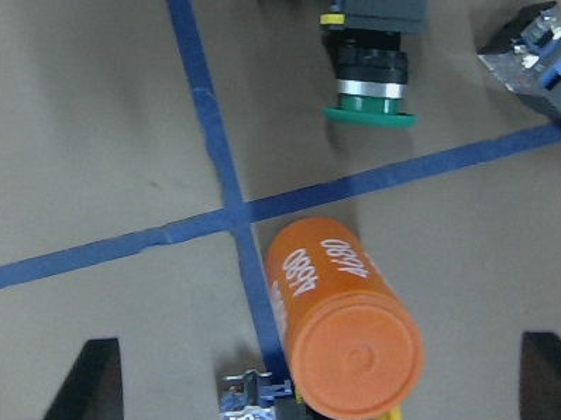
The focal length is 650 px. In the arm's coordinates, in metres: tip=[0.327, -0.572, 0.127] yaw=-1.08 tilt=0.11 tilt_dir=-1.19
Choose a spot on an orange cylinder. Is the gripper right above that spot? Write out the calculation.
Orange cylinder: at (341, 337)
Spot straight below the gripper: (262, 207)
Offset right in the picture: about 0.018 m
Offset up in the picture: about -0.023 m
Picture right, in the arm's axes = (cos(yaw), sin(yaw)) = (cos(-1.08), sin(-1.08)) = (0.471, -0.882)
Picture up, in the arm's axes = (-sin(yaw), cos(yaw)) = (0.882, 0.471)
Move = offset right * picture right + offset up * picture up = 0.018 * (0.471, -0.882) + (-0.023) * (0.882, 0.471) = (-0.012, -0.027) m
New position = tip + move = (0.327, -0.572) + (-0.012, -0.027) = (0.315, -0.599) m
Distance to move = sqrt((-0.012)^2 + (-0.027)^2) = 0.030 m
Lined up (within 0.02 m)? 0.030 >= 0.02, so no
